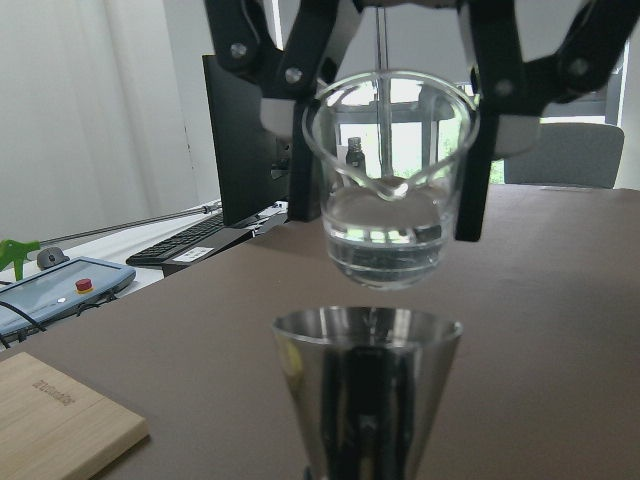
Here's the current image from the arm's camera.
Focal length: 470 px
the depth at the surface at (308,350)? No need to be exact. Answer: 113 millimetres.
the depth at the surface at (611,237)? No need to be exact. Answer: 758 millimetres.
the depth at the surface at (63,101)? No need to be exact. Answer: 2477 millimetres.
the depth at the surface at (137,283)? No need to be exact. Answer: 1032 millimetres.
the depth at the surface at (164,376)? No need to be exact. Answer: 501 millimetres.
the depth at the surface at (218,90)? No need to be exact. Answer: 848 millimetres.
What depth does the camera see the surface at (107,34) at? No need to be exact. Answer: 2321 millimetres.
